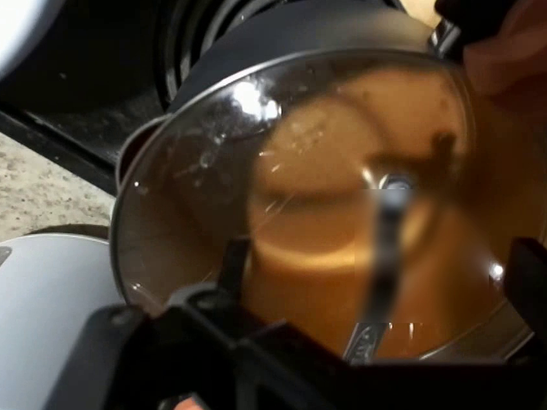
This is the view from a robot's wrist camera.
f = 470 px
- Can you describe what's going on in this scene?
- A clear glass lid with a metal rim is held over a pot by a stove, with something orange-brown showing through the glass. Part of a black stovetop with a coil burner is visible at the top, next to a speckled countertop with a pale, round-edged object on it. Dark gripper parts fill the bottom of the view, and part of a hand shows at the upper right.
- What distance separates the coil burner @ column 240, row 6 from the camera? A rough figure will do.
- I'd say 12 inches.
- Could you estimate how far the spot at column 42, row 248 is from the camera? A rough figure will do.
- Somewhere near 16 inches.
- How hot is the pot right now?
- Can't tell from the photo.
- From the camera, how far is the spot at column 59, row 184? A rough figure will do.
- About 17 inches from the camera.
